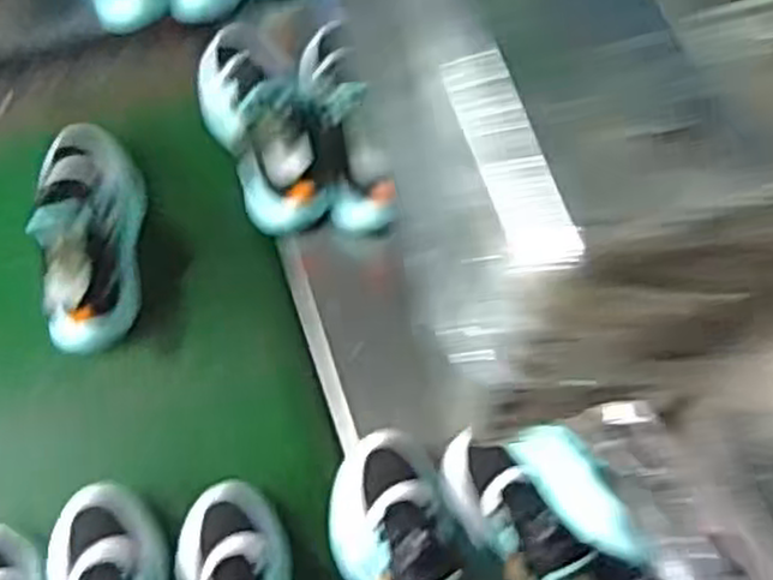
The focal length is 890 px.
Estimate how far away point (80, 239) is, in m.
0.773
